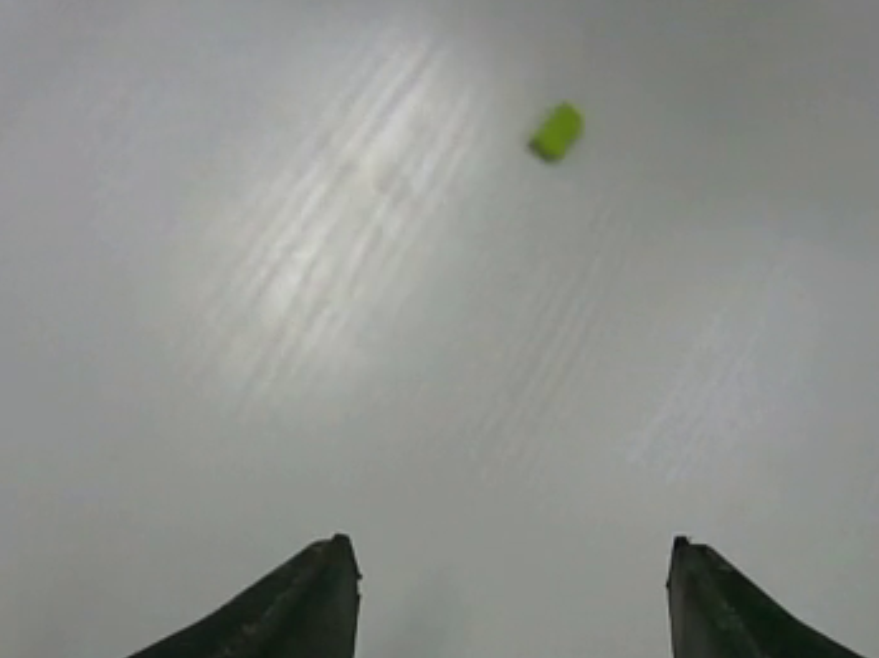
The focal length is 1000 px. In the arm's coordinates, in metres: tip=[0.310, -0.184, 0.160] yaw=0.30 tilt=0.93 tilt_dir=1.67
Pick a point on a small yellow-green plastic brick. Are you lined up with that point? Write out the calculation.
Small yellow-green plastic brick: at (558, 132)
Where the gripper would land if it went straight down: (396, 523)
Error right in the picture ~ 0.050 m
Error up in the picture ~ 0.124 m
Picture right, in the arm's axes = (cos(yaw), sin(yaw)) = (cos(0.30), sin(0.30)) = (0.955, 0.296)
Picture up, in the arm's axes = (-sin(yaw), cos(yaw)) = (-0.296, 0.955)
Move = error right * picture right + error up * picture up = 0.050 * (0.955, 0.296) + 0.124 * (-0.296, 0.955) = (0.011, 0.133) m
Goal = tip + move = (0.310, -0.184) + (0.011, 0.133) = (0.321, -0.051) m
Length of the move = sqrt(0.011**2 + 0.133**2) = 0.133 m
Lined up (within 0.02 m)? 0.133 >= 0.02, so no
